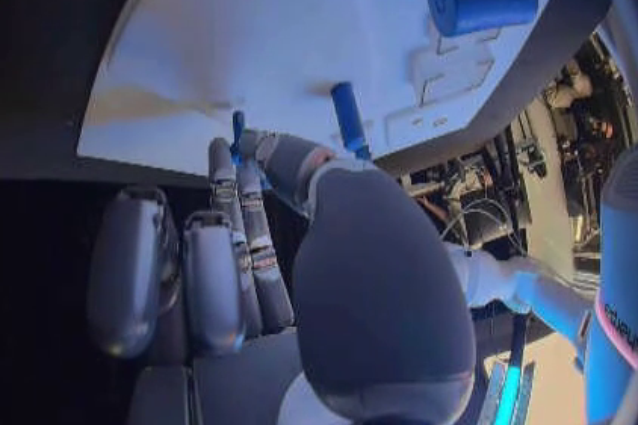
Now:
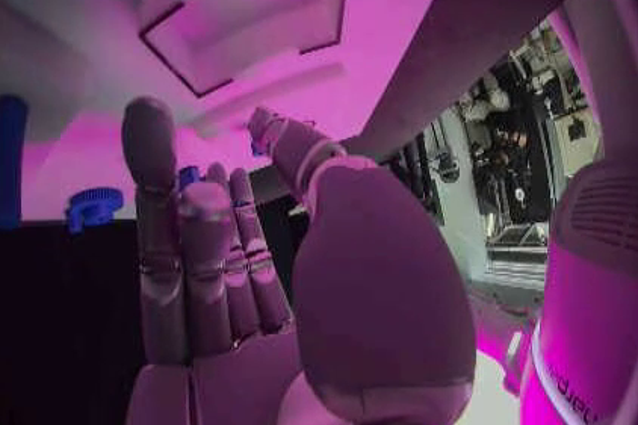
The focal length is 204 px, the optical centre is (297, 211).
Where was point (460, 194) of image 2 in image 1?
[548, 191]
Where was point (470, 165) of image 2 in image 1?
[558, 159]
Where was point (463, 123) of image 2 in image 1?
[549, 111]
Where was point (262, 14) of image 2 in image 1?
[457, 75]
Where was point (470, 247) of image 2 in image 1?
[555, 252]
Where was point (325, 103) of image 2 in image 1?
[454, 107]
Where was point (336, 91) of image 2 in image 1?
[462, 100]
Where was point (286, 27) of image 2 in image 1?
[462, 80]
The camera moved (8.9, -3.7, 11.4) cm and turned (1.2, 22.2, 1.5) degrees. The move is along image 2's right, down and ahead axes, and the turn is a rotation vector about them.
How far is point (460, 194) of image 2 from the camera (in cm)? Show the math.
Same point in image 1: (548, 191)
Lens distortion: too large to triangulate
Depth by eye: about 232.4 cm
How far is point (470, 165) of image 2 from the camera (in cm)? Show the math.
Same point in image 1: (558, 159)
Lens distortion: too large to triangulate
Depth by eye: about 226.4 cm
